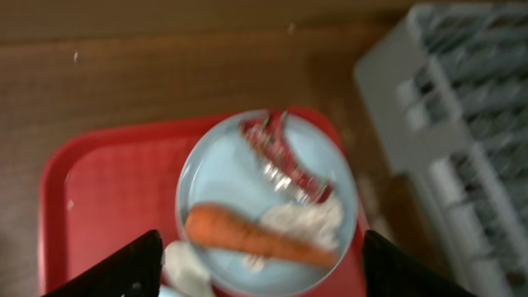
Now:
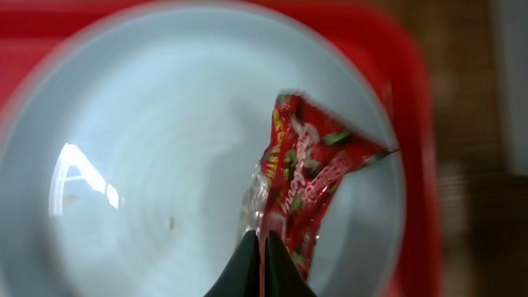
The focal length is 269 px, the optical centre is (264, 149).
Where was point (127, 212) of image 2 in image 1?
[220, 191]
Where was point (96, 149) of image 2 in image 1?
[202, 162]
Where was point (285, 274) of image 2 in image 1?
on the gripper
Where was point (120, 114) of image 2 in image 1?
[211, 144]
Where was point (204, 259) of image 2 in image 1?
[260, 211]
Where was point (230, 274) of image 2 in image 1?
on the gripper
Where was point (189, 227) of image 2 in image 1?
[251, 195]
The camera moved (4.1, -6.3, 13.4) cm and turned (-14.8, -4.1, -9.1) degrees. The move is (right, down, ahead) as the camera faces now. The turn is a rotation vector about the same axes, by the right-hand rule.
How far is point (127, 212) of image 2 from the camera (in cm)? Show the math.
Match in image 1: (220, 191)
Lens distortion: small
With the camera's turn undone = (220, 191) rotated by (14.8, 4.1, 9.1) degrees = (239, 115)
Shift in x = 239 - 127 = 112 px
Pixels from centre = 239 - 264 = -25 px
Depth = (focal length * move right - pixels from centre * move ahead) / shift = (269 * 4.1 - (-25) * 13.4) / 112 = (1102.9 - (-335)) / 112 = 1437.9 / 112 = 12.8 cm
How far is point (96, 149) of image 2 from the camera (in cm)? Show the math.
Match in image 1: (202, 162)
Lens distortion: small
With the camera's turn undone = (202, 162) rotated by (14.8, 4.1, 9.1) degrees = (225, 84)
Shift in x = 225 - 96 = 129 px
Pixels from centre = 225 - 264 = -39 px
Depth = (focal length * move right - pixels from centre * move ahead) / shift = (269 * 4.1 - (-39) * 13.4) / 129 = (1102.9 - (-522.6)) / 129 = 1625.5 / 129 = 12.6 cm
